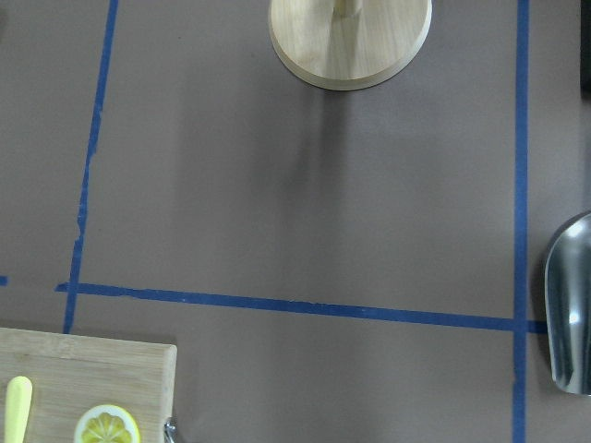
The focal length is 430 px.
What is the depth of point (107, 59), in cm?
43.8
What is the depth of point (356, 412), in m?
0.36
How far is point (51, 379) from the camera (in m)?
0.38
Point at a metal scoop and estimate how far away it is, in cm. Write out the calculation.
Location: (568, 314)
Edge pixels: (567, 221), (567, 392)
Size in pixels = 392 - 221 = 171 px
Real size: about 13.2 cm
Distance from the camera = focal length * real size / size in pixels = 430 * 13.2 / 171 = 33.2 cm
